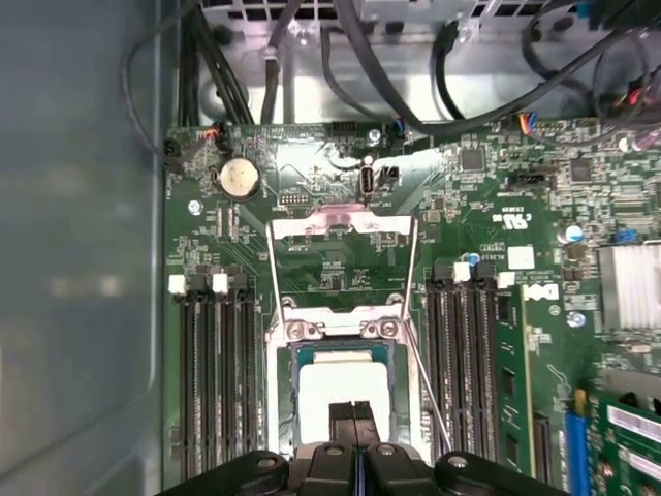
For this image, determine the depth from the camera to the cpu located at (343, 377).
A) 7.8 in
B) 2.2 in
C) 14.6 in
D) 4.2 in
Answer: A) 7.8 in
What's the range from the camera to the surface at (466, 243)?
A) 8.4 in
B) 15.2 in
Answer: A) 8.4 in
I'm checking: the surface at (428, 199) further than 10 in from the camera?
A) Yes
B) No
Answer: B) No
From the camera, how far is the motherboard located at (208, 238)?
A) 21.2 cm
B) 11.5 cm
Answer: A) 21.2 cm
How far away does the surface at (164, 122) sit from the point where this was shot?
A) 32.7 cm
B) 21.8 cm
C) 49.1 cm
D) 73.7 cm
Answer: B) 21.8 cm
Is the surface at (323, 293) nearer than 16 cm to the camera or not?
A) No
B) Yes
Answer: A) No
